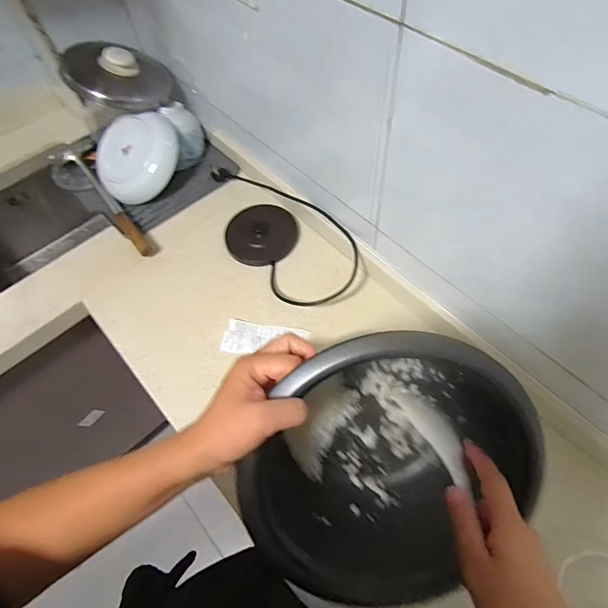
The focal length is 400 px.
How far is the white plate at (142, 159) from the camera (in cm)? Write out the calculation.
Opposite edges: (137, 113), (137, 205)
True span ≈ 18.2 cm
Apparent span = 205 - 113 = 92 px
Depth = focal length · true span / apparent span = 400 · 18.2 / 92 = 79.1 cm
